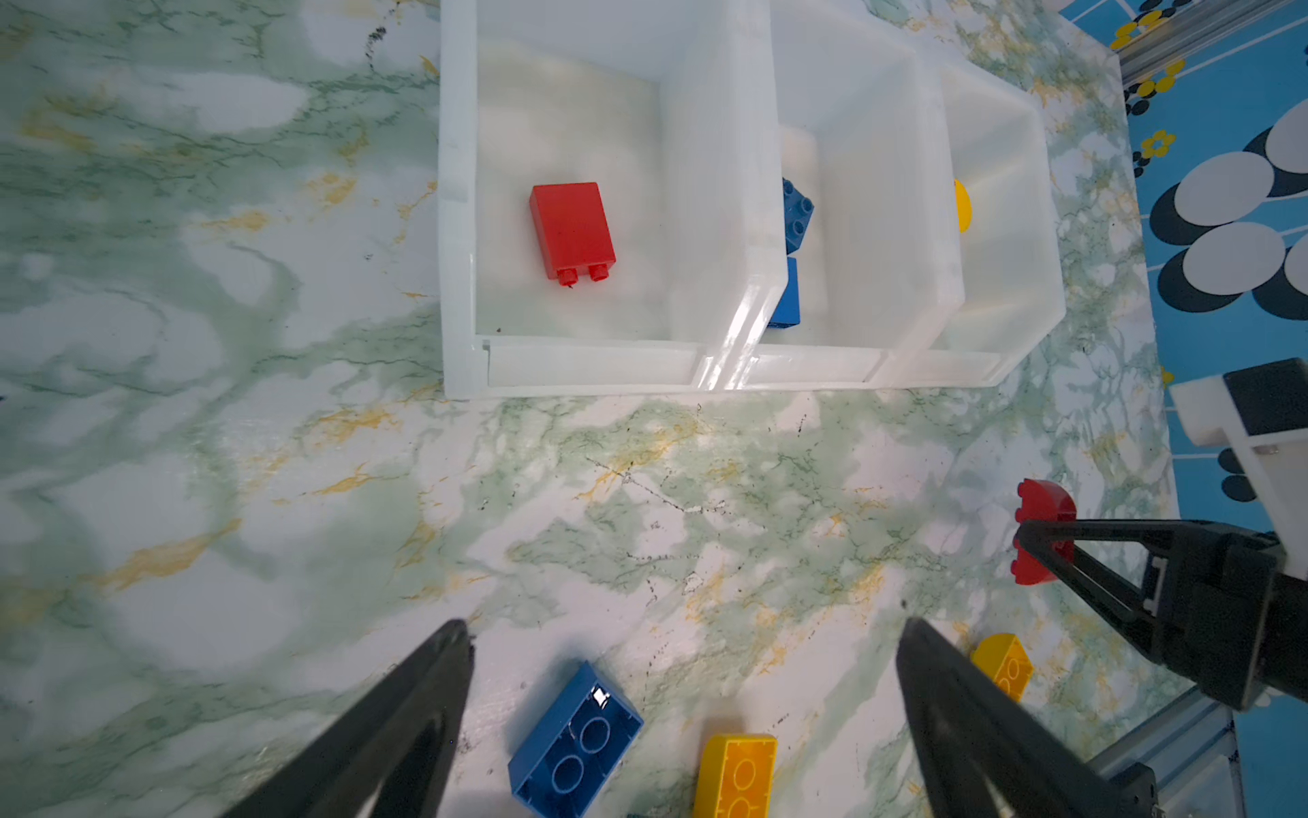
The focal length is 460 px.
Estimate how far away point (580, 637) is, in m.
0.219
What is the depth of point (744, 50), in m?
0.197
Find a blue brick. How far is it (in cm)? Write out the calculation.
Location: (569, 754)
Edge pixels: (540, 721), (610, 774)
Size in the image = √((610 - 540)² + (774 - 721)²) = 88 px
Real size ≈ 3.7 cm
Depth = focal length · real size / size in the image = 460 · 3.7 / 88 = 19.3 cm
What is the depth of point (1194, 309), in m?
0.557
